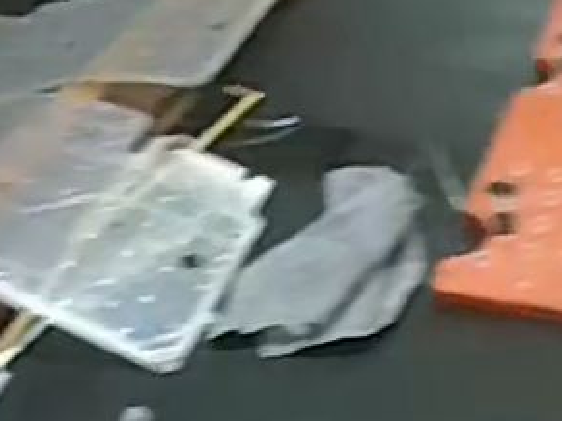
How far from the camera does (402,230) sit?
53.0 centimetres

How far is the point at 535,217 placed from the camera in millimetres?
534

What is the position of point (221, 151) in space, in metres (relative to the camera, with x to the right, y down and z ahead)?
(-0.029, -0.029, 0.598)

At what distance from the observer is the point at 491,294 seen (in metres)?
0.491

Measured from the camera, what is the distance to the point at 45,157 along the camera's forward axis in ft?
1.833

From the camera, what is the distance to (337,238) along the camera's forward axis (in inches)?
20.87

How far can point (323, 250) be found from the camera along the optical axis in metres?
0.528

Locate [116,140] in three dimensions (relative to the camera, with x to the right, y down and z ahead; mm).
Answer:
(-77, -33, 577)

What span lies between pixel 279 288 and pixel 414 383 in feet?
0.235

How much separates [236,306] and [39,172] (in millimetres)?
111

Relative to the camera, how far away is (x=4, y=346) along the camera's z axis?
507 millimetres

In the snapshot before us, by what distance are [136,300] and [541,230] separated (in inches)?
7.07

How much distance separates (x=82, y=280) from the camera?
524mm

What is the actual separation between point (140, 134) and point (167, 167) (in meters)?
0.023

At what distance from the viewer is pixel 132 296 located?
523mm

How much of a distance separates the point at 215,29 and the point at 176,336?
6.94 inches

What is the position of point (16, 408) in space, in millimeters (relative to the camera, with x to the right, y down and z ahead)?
(-103, 78, 480)

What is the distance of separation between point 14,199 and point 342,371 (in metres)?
0.163
